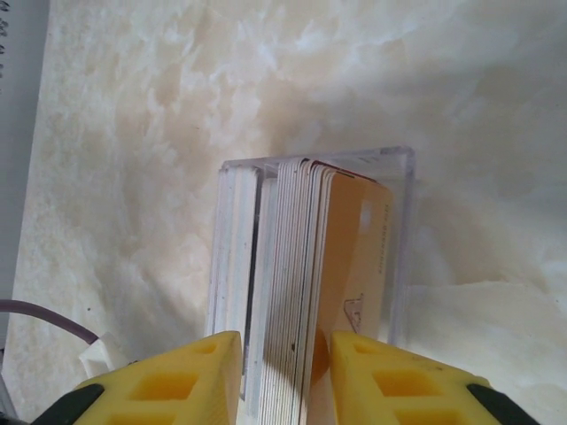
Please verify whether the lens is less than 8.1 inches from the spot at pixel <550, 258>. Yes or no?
Yes.
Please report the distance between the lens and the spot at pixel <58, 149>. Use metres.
0.446 metres.
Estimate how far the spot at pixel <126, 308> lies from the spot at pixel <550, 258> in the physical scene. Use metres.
0.318 metres.
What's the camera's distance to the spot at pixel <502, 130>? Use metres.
0.134 metres.
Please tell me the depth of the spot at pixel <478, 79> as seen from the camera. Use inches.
5.5 inches.
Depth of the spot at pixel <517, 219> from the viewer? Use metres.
0.130 metres.
